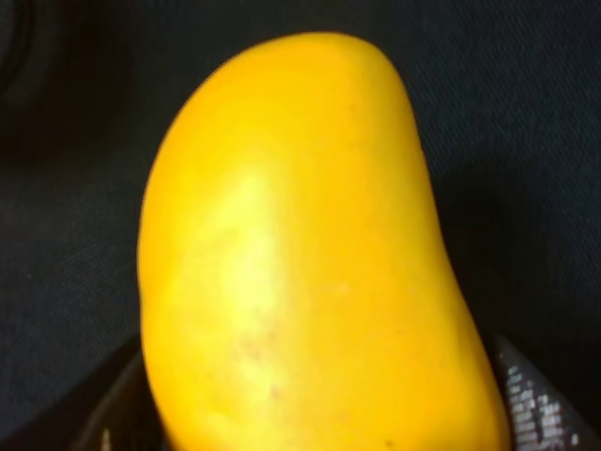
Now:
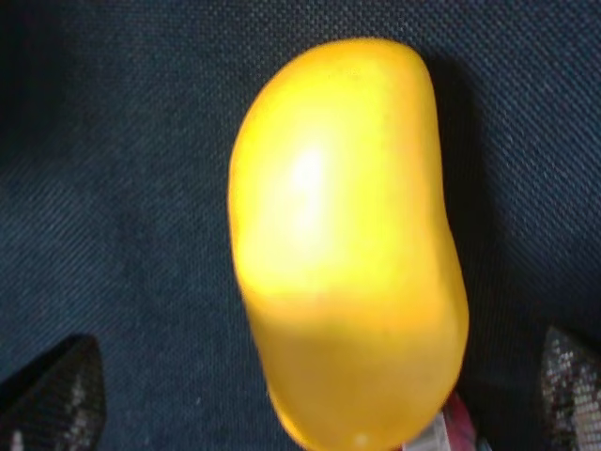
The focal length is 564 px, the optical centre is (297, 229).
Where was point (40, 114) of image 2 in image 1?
[94, 132]
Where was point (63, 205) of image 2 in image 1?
[90, 208]
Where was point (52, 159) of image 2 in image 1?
[92, 169]
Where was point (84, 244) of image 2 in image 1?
[98, 244]
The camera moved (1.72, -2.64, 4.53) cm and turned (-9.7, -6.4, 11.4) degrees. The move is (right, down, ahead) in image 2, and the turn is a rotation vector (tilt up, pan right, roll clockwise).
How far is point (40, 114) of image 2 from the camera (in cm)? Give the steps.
Match in image 1: (94, 132)
Lens distortion: small
With the camera's turn undone = (94, 132) rotated by (9.7, 6.4, -11.4) degrees = (132, 73)
Parallax in x = 132 - 40 = 92 px
Pixels from centre = 132 - 297 = -165 px
Depth = (focal length · move right - pixels from centre · move ahead) / parallax = (564 · 1.72 - (-165) · 4.53) / 92 = (970.08 - (-747.45)) / 92 = 1717.53 / 92 = 18.7 cm
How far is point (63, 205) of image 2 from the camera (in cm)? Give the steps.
Match in image 1: (90, 208)
Lens distortion: small
With the camera's turn undone = (90, 208) rotated by (9.7, 6.4, -11.4) degrees = (147, 149)
Parallax in x = 147 - 63 = 84 px
Pixels from centre = 147 - 297 = -150 px
Depth = (focal length · move right - pixels from centre · move ahead) / parallax = (564 · 1.72 - (-150) · 4.53) / 84 = (970.08 - (-679.5)) / 84 = 1649.58 / 84 = 19.6 cm
